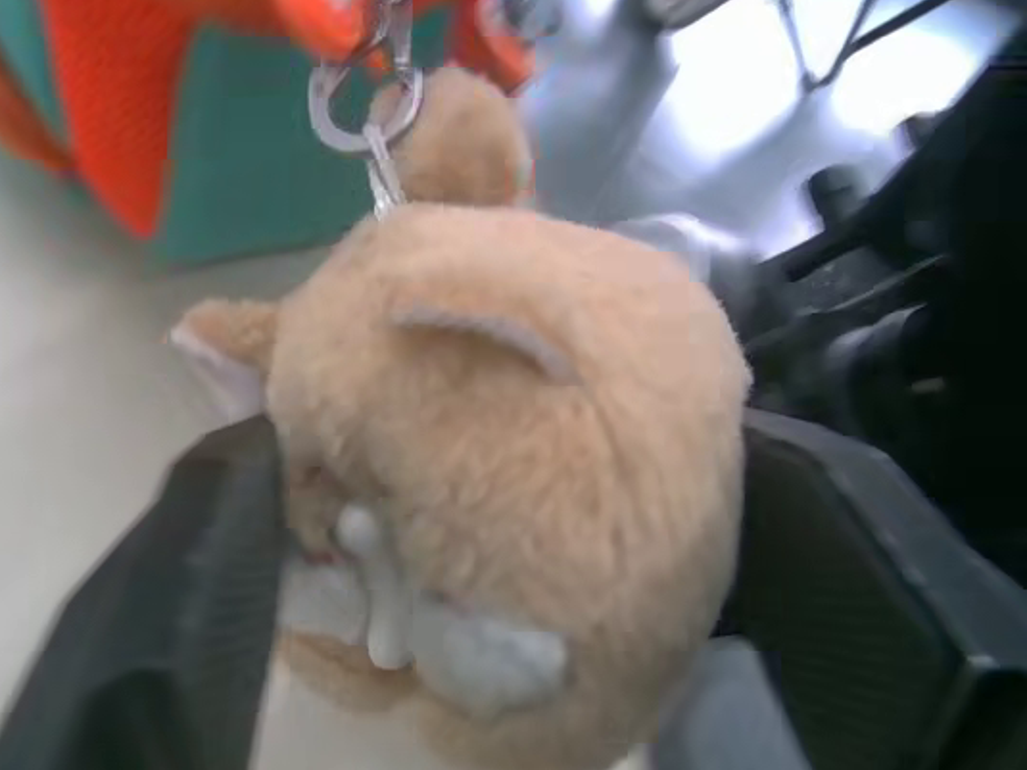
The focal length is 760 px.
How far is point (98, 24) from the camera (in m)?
0.152
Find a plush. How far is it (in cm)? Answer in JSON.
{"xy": [500, 388], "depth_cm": 7.8}
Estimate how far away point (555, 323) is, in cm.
7.8
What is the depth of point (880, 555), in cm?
6.4
